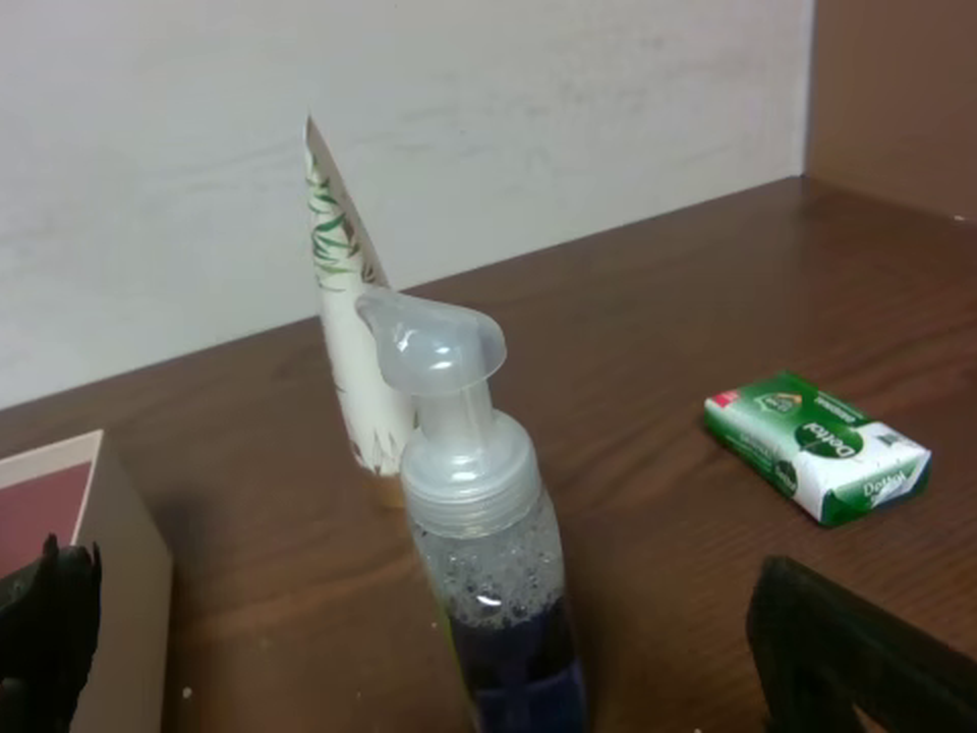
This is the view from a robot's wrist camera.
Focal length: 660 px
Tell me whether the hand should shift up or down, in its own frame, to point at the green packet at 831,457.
Down.
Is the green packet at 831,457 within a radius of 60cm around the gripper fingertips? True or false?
True.
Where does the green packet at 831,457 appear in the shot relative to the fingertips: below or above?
Above.
